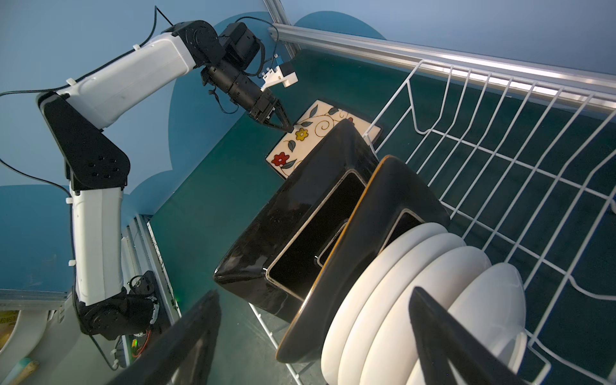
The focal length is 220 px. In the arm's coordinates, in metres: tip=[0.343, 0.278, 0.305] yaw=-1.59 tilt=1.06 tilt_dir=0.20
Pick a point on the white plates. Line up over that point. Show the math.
White plates: at (383, 300)
Going straight down, the gripper lands at: (355, 313)
Gap right in the picture ≈ 0.024 m
Gap up in the picture ≈ 0.007 m
Picture right, in the arm's axes = (cos(yaw), sin(yaw)) = (cos(-1.59), sin(-1.59)) = (-0.019, -1.000)
Picture up, in the arm's axes = (-sin(yaw), cos(yaw)) = (1.000, -0.019)
Move = gap right * picture right + gap up * picture up = 0.024 * (-0.019, -1.000) + 0.007 * (1.000, -0.019) = (0.007, -0.024) m
Target = tip + move = (0.343, 0.278) + (0.007, -0.024) = (0.350, 0.254) m
Length of the move = sqrt(0.007^2 + (-0.024)^2) = 0.025 m
Lined up before the move (within 0.02 m)? 0.025 >= 0.02, so no
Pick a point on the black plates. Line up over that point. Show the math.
Black plates: at (300, 206)
Going straight down, the gripper lands at: (355, 313)
Gap right in the picture ≈ -0.045 m
Gap up in the picture ≈ 0.090 m
Picture right, in the arm's axes = (cos(yaw), sin(yaw)) = (cos(-1.59), sin(-1.59)) = (-0.019, -1.000)
Picture up, in the arm's axes = (-sin(yaw), cos(yaw)) = (1.000, -0.019)
Move = gap right * picture right + gap up * picture up = -0.045 * (-0.019, -1.000) + 0.090 * (1.000, -0.019) = (0.091, 0.043) m
Target = tip + move = (0.343, 0.278) + (0.091, 0.043) = (0.434, 0.321) m
Length of the move = sqrt(0.091^2 + 0.043^2) = 0.101 m
Lined up before the move (within 0.02 m)? 0.101 >= 0.02, so no
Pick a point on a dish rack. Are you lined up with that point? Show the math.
Dish rack: at (493, 143)
Going straight down, the gripper lands at: (355, 313)
Gap right in the picture ≈ 0.223 m
Gap up in the picture ≈ 0.231 m
Picture right, in the arm's axes = (cos(yaw), sin(yaw)) = (cos(-1.59), sin(-1.59)) = (-0.019, -1.000)
Picture up, in the arm's axes = (-sin(yaw), cos(yaw)) = (1.000, -0.019)
Move = gap right * picture right + gap up * picture up = 0.223 * (-0.019, -1.000) + 0.231 * (1.000, -0.019) = (0.227, -0.227) m
Target = tip + move = (0.343, 0.278) + (0.227, -0.227) = (0.570, 0.051) m
Length of the move = sqrt(0.227^2 + (-0.227)^2) = 0.321 m
Lined up (within 0.02 m)? 0.321 >= 0.02, so no
